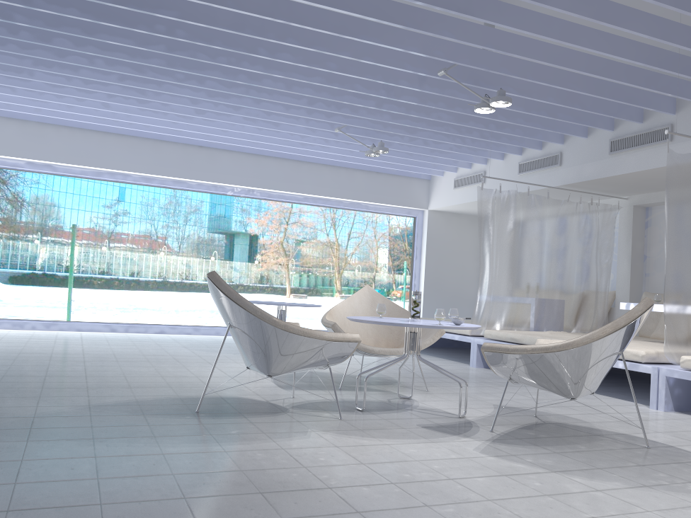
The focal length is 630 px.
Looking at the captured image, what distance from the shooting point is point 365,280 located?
36.1ft

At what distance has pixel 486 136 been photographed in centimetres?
693

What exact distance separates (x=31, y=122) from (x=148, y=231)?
259 cm

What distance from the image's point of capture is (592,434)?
3392mm

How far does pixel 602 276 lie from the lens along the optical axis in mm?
7167

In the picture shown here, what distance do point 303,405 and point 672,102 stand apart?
4.33 m

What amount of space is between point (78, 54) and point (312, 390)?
11.3ft

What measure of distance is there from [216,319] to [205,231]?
55.1 inches

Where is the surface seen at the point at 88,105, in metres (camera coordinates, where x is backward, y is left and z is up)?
(-6.62, 2.70, 1.61)

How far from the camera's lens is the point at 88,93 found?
6297 millimetres

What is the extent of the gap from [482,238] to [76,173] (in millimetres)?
4919

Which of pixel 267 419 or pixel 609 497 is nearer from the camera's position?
pixel 609 497

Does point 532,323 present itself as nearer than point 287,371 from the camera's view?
No

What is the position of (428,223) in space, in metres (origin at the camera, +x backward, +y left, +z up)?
(-9.47, -1.26, 0.53)

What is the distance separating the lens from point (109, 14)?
4.41m

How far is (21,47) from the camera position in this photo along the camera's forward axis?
513 cm

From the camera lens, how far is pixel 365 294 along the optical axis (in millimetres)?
5141

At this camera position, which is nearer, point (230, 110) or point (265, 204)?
point (230, 110)

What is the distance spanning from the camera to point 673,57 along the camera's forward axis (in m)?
4.63

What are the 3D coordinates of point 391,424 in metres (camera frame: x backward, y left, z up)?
(-3.32, -0.24, -0.88)

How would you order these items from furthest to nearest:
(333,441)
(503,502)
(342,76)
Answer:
(342,76) → (333,441) → (503,502)

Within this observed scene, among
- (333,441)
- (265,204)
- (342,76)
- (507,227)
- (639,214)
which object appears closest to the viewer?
(333,441)

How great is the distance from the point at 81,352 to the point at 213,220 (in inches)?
180
